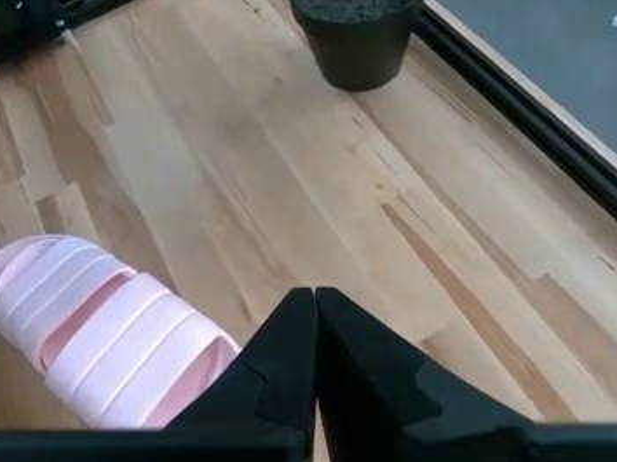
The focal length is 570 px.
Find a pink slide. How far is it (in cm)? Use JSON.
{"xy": [128, 353], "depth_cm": 34.9}
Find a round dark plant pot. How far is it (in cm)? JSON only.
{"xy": [356, 47], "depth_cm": 49.6}
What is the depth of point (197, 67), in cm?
61.9
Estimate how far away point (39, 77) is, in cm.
65.8
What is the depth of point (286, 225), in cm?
48.9
